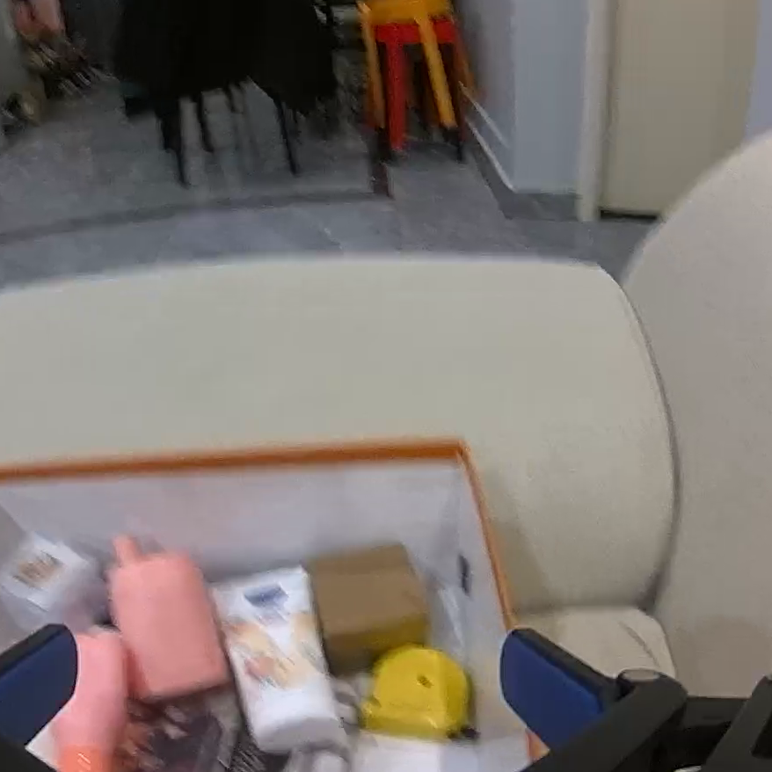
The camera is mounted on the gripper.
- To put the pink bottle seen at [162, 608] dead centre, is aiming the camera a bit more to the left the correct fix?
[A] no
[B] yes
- B
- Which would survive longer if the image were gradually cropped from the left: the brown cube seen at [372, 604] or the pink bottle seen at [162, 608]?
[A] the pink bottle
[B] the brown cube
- B
